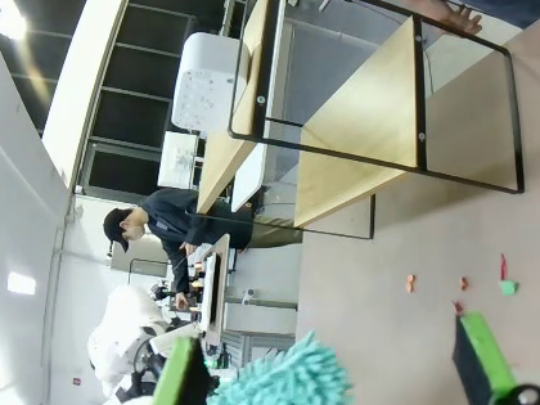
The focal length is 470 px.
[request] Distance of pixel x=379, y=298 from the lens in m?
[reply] 0.81 metres
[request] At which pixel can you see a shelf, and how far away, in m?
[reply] x=379, y=118, 0.56 metres
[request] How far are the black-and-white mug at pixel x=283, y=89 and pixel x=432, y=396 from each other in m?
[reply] I'd need a view that shows the black-and-white mug, and this one doesn't.
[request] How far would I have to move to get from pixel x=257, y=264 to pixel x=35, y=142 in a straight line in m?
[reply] 2.40 metres
